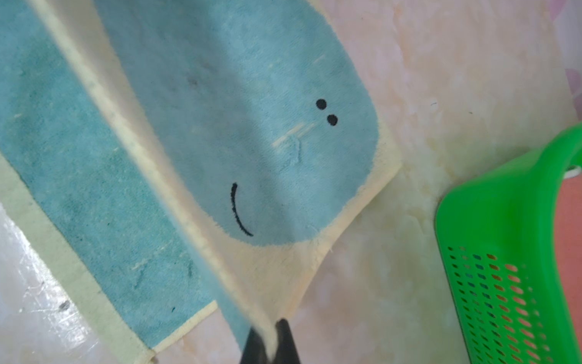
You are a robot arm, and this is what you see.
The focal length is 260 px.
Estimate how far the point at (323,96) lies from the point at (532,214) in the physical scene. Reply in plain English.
approx 5.6 inches

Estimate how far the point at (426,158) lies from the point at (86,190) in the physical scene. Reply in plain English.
approx 10.7 inches

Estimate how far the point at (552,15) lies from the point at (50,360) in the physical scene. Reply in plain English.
approx 23.5 inches

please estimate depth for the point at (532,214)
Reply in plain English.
6.0 inches from the camera.

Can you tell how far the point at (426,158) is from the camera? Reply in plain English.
Around 9.9 inches.

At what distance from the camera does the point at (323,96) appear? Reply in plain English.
Looks like 8.1 inches.

